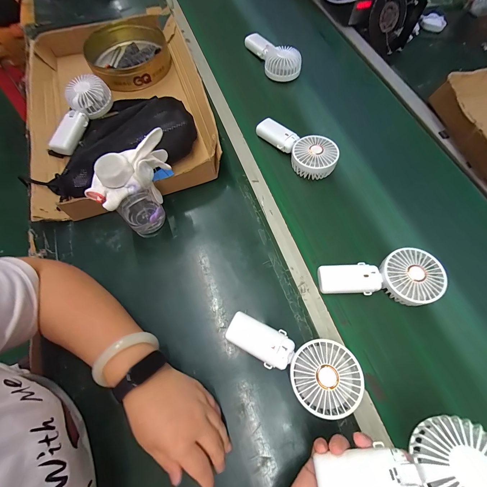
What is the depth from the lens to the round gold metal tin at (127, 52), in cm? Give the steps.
Edges: (84, 56), (171, 56)
Real size parallel to the image plane: about 21.1 cm
Apparent size = 171 - 84 = 87 px
Focal length: about 250 px
Depth = focal length * real size / apparent size = 250 * 21.1 / 87 = 60.6 cm
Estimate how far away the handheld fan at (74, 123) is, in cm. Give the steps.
Edges: (105, 83), (48, 150)
Real size parallel to the image plane: about 18.1 cm
Apparent size = sqrt((105 - 48)^2 + (150 - 83)^2) = 88 px
Depth = focal length * real size / apparent size = 250 * 18.1 / 88 = 51.4 cm
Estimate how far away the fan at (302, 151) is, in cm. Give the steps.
Edges: (255, 131), (338, 159)
Real size parallel to the image plane: about 18.3 cm
Apparent size = sqrt((338 - 255)^2 + (159 - 131)^2) = 88 px
Depth = focal length * real size / apparent size = 250 * 18.3 / 88 = 52.0 cm
